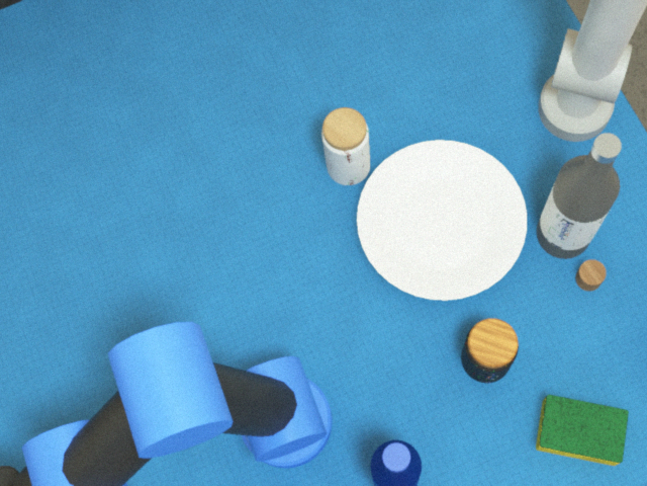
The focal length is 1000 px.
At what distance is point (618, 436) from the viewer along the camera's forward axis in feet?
4.137

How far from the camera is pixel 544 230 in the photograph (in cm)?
133.9

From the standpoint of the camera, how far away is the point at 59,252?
1.431 meters

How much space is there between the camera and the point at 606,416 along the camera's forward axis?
1270 mm

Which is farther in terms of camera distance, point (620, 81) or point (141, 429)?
point (620, 81)

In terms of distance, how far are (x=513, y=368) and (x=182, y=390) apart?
57.5 cm

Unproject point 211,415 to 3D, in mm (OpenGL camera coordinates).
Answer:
(-101, -156, -910)

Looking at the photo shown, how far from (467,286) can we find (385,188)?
0.182 metres

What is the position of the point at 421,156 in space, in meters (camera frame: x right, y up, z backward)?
(0.139, 0.123, -1.423)

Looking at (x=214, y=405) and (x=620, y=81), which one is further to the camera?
(x=620, y=81)

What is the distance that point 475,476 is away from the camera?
129.7cm

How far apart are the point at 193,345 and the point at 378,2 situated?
30.50 inches

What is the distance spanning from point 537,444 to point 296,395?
0.331 meters

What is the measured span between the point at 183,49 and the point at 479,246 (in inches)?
21.16

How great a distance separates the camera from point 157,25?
153.7 centimetres

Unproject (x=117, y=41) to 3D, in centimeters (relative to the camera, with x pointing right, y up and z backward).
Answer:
(-31.2, 30.6, -153.3)

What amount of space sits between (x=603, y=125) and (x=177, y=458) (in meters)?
0.742

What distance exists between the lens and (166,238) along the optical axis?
4.684 ft

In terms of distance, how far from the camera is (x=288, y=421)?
117.3 cm

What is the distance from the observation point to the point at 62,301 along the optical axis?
4.620ft
